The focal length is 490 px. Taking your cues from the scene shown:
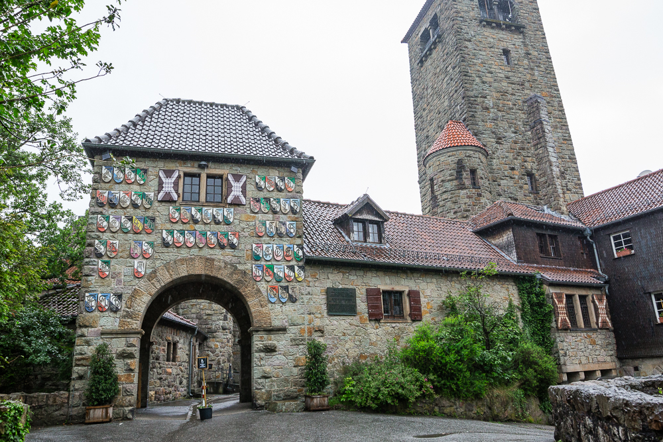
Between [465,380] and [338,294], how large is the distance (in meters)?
4.39

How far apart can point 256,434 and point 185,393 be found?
15226mm

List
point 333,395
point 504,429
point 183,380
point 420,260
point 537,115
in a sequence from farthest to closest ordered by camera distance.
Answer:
point 537,115 → point 183,380 → point 420,260 → point 333,395 → point 504,429

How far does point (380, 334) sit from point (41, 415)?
9151mm

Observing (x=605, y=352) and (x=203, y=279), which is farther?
(x=605, y=352)

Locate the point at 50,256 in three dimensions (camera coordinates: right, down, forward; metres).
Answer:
(-9.31, 1.18, 16.22)

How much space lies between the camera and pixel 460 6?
1152 inches

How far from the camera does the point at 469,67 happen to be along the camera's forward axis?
1098 inches

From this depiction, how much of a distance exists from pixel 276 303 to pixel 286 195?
10.9 feet

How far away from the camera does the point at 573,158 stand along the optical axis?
2791cm

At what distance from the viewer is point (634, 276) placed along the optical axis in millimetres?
19453

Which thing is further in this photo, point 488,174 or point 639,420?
point 488,174

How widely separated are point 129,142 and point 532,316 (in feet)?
48.5

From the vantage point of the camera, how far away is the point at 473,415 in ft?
45.7

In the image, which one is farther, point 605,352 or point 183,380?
point 183,380

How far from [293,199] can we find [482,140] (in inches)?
610

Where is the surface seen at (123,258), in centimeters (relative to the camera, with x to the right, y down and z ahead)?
(-553, 101, 1305)

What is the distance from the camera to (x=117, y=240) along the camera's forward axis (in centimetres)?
1315

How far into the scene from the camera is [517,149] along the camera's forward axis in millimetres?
27328

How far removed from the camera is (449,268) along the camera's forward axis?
16922mm

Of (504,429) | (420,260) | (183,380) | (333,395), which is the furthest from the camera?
(183,380)

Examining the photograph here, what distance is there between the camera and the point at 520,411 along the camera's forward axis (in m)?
14.7

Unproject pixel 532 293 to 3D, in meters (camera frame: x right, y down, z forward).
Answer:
(7.46, 2.71, 18.23)
